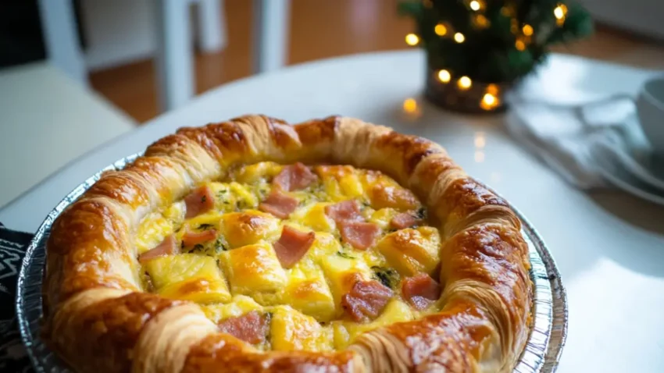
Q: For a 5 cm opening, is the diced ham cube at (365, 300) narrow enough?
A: Yes
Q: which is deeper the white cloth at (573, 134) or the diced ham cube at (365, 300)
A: The white cloth
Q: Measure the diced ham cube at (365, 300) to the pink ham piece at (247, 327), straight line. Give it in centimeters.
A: 5.6 cm
